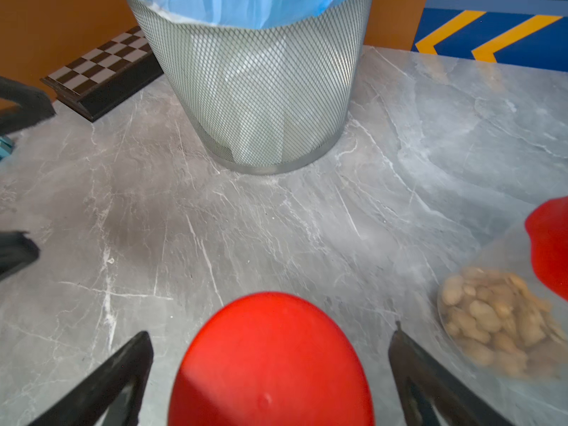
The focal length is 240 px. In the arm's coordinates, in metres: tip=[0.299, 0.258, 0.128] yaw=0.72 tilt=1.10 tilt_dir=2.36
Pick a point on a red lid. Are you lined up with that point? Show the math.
Red lid: at (271, 367)
Where the gripper would land if it went straight down: (272, 344)
Error right in the image ≈ 0.002 m
Error up in the image ≈ -0.008 m
Image right, in the arm's axes = (cos(yaw), sin(yaw)) = (cos(0.72), sin(0.72)) = (0.752, 0.659)
Image up, in the arm's axes = (-sin(yaw), cos(yaw)) = (-0.659, 0.752)
Move = error right × image right + error up × image up = 0.002 × (0.752, 0.659) + (-0.008) × (-0.659, 0.752) = (0.007, -0.005) m
New position = tip + move = (0.299, 0.258) + (0.007, -0.005) = (0.306, 0.253) m
Distance to move = √(0.007² + (-0.005)²) = 0.009 m
Lined up (within 0.02 m)? 0.009 < 0.02, so yes
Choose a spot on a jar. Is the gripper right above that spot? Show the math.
Jar: at (546, 265)
Where the gripper would land if it went straight down: (272, 344)
Error right in the image ≈ 0.119 m
Error up in the image ≈ 0.028 m
Image right, in the arm's axes = (cos(yaw), sin(yaw)) = (cos(0.72), sin(0.72)) = (0.752, 0.659)
Image up, in the arm's axes = (-sin(yaw), cos(yaw)) = (-0.659, 0.752)
Move = error right × image right + error up × image up = 0.119 × (0.752, 0.659) + 0.028 × (-0.659, 0.752) = (0.071, 0.099) m
New position = tip + move = (0.299, 0.258) + (0.071, 0.099) = (0.370, 0.357) m
Distance to move = √(0.071² + 0.099²) = 0.122 m
Lined up (within 0.02 m)? 0.122 ≥ 0.02, so no
